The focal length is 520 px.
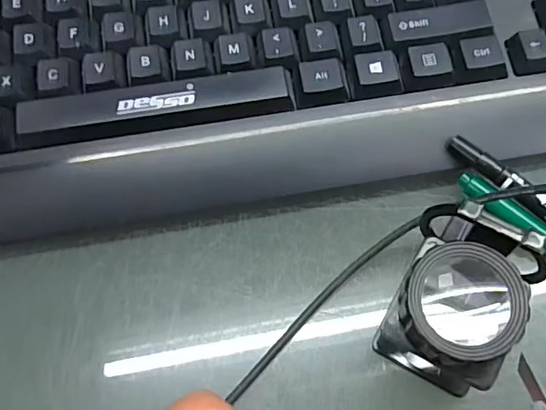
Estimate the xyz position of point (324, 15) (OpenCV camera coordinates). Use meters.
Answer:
(0.024, -0.085, 0.231)

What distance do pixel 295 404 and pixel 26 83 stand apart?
172mm

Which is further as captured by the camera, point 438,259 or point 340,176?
point 340,176

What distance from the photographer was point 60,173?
0.227 m

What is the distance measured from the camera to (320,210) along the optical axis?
0.755 ft

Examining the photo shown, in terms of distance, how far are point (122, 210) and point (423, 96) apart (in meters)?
0.141

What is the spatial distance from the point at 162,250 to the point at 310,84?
95 millimetres

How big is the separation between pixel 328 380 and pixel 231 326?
0.044 meters

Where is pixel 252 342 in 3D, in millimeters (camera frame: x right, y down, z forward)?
(-7, 54, 207)

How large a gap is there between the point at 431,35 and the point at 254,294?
13.7cm

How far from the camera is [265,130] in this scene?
0.732 ft

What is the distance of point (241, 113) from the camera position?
0.224 m

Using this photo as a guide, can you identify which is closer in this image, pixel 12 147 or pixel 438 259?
pixel 438 259

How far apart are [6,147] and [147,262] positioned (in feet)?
0.242

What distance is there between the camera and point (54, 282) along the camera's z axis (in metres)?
0.226

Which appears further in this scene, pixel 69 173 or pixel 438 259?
pixel 69 173

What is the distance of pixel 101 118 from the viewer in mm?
223

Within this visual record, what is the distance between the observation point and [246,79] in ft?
0.741

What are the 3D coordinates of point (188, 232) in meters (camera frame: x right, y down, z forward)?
(-0.035, 0.012, 0.231)

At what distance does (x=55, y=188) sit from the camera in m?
0.228

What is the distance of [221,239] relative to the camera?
0.749ft
